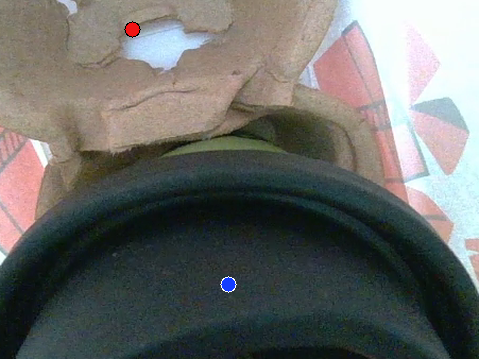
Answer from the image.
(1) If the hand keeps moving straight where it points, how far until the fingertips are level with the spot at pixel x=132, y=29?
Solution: 5.8 centimeters
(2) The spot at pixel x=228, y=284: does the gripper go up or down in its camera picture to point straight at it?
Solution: up
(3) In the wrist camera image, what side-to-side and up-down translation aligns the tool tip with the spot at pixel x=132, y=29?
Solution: left 2.8 centimeters, up 6.1 centimeters
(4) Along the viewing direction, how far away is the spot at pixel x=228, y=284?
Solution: 5.3 centimeters
